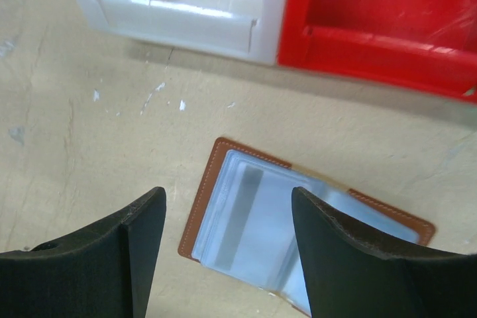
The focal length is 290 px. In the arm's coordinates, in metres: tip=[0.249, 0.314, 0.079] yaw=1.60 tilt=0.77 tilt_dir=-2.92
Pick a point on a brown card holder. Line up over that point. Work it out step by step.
Brown card holder: pixel (416, 223)
Where the gripper would land: (243, 174)
Gap right in the image ~ 0.121 m
Gap up in the image ~ -0.034 m
Image right, in the arm's axes = (cos(yaw), sin(yaw)) = (cos(1.60), sin(1.60)) = (-0.029, 1.000)
Image up, in the arm's axes = (-sin(yaw), cos(yaw)) = (-1.000, -0.029)
Move = gap right * image right + gap up * image up = 0.121 * (-0.029, 1.000) + (-0.034) * (-1.000, -0.029) = (0.030, 0.122) m
Goal = tip + move = (0.249, 0.314) + (0.030, 0.122) = (0.279, 0.436) m
Distance to move = sqrt(0.030**2 + 0.122**2) = 0.126 m
Already lined up (within 0.02 m)? 0.126 >= 0.02, so no
